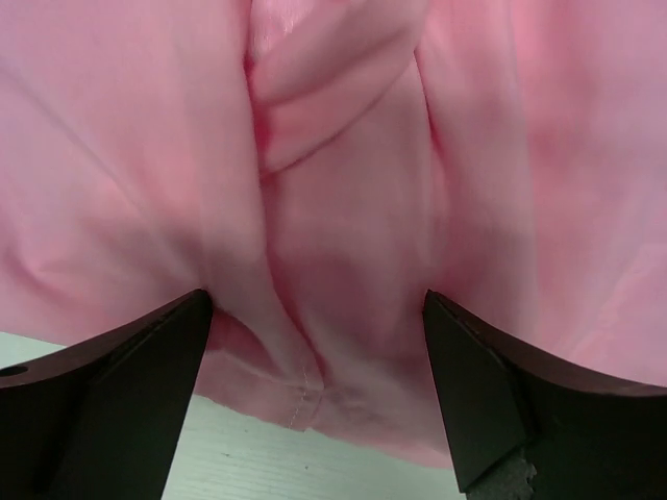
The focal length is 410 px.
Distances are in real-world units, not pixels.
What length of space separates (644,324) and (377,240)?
109 mm

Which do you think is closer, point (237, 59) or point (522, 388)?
point (522, 388)

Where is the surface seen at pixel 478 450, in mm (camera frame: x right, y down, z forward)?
(34, 46, 96)

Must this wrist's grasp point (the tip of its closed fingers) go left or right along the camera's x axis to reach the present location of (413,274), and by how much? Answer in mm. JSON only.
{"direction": "right", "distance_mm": 34}

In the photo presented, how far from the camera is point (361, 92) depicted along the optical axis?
12.0 centimetres

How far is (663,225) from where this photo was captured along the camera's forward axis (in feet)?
0.46

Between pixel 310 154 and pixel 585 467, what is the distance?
0.10 m

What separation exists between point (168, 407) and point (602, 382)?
0.10 m

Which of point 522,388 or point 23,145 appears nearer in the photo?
point 522,388

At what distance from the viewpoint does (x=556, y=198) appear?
5.33 inches

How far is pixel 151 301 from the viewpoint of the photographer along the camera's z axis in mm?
143

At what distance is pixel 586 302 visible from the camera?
0.477 feet

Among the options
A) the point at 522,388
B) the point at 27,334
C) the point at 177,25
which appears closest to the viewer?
the point at 522,388

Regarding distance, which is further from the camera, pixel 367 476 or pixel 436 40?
pixel 367 476

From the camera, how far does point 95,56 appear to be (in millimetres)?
116

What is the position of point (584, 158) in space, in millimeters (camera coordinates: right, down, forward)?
(82, -33, 132)

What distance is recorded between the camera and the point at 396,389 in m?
0.15

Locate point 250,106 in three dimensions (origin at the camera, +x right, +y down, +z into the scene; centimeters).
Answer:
(-2.5, -4.5, 11.9)

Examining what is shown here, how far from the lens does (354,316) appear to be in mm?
148

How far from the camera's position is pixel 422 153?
0.423 ft

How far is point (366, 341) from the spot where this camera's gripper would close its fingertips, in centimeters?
2.3

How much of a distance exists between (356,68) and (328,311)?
0.266ft

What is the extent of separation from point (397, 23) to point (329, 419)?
0.15 m

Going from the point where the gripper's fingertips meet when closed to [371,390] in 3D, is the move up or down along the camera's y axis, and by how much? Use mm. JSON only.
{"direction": "down", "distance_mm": 35}

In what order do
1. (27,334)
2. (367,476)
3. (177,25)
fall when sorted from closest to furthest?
(177,25) < (27,334) < (367,476)

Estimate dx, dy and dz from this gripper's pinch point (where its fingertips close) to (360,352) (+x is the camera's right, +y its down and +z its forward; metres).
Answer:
(0.016, 0.019, 0.001)

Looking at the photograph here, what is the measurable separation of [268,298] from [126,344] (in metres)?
0.05
